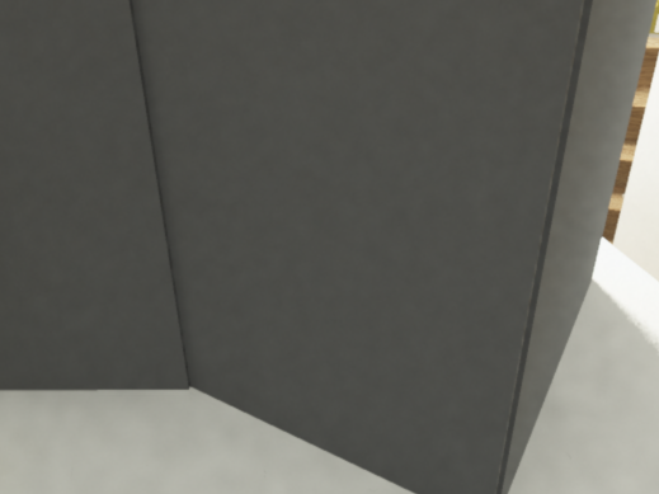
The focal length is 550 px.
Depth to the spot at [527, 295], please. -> 32.7 cm.
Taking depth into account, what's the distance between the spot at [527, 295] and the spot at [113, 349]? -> 38.4 cm.
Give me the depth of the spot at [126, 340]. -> 51.9 cm.
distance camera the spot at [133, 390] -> 54.9 cm.
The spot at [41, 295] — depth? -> 49.5 cm.
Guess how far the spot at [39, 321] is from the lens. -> 50.8 cm.
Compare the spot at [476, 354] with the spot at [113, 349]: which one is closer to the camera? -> The spot at [476, 354].
